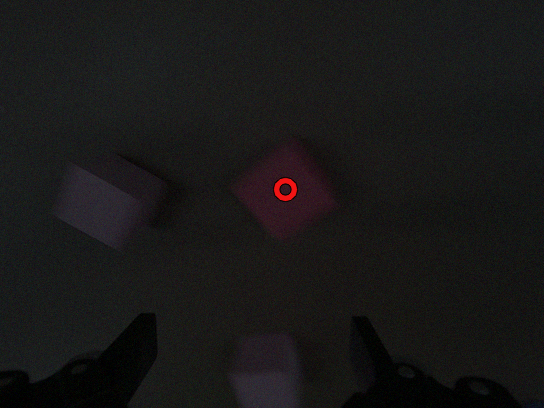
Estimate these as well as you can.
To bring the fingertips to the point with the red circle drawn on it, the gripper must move 1.9 cm to the right, 6.7 cm up and 11.0 cm forward.
